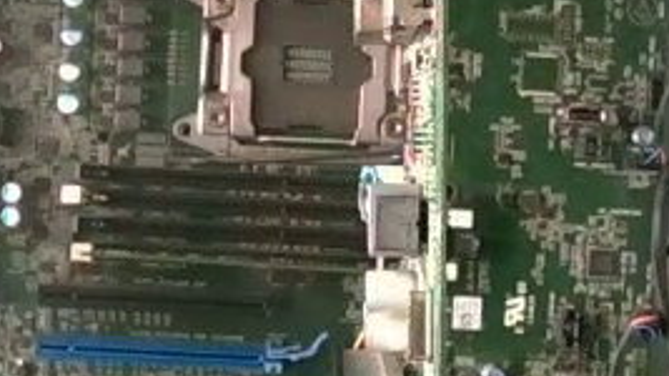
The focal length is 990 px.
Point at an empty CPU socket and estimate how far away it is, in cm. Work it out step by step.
Position in the image: (271, 56)
Endpoints: (201, 63), (387, 63)
Span in the image = 387 - 201 = 186 px
True span ≈ 7.2 cm
Depth = focal length · true span / span in the image = 990 · 7.2 / 186 = 38.3 cm
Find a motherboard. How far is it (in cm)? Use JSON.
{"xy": [544, 104], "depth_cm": 39.2}
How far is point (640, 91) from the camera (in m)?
0.393
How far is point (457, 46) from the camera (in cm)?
39.1
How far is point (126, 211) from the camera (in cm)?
38.7
